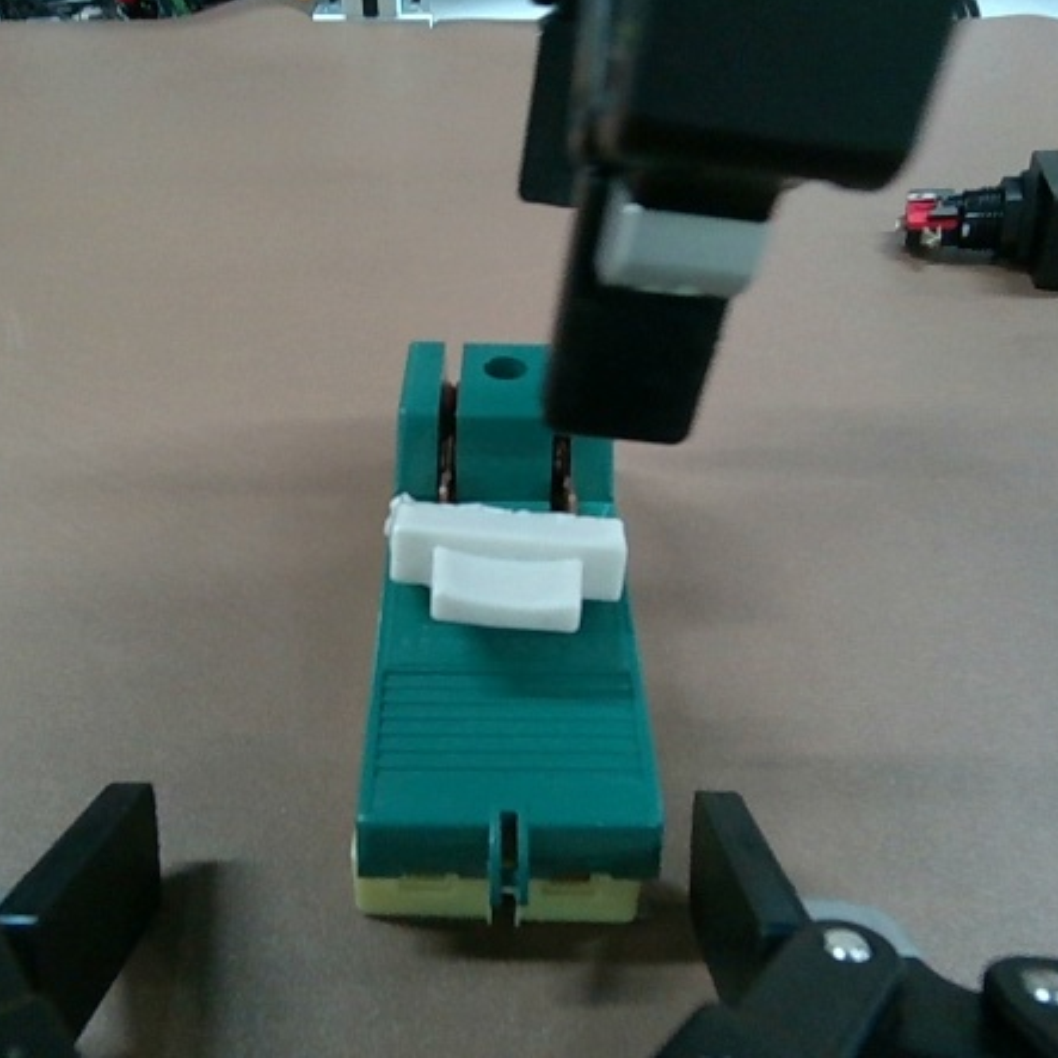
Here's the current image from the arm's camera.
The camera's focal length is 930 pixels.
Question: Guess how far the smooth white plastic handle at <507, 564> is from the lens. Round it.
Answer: roughly 14cm

